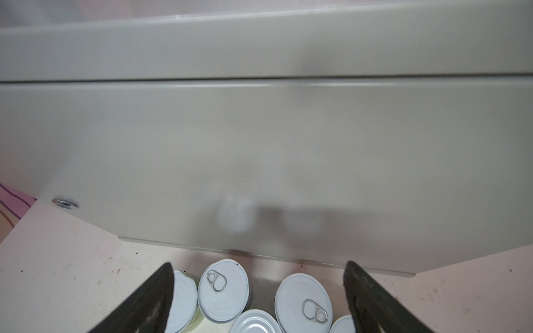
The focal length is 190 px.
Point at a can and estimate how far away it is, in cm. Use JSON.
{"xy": [302, 303], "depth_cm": 25.4}
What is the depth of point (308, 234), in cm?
21.2
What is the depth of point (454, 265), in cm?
30.9
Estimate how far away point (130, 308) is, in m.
0.07
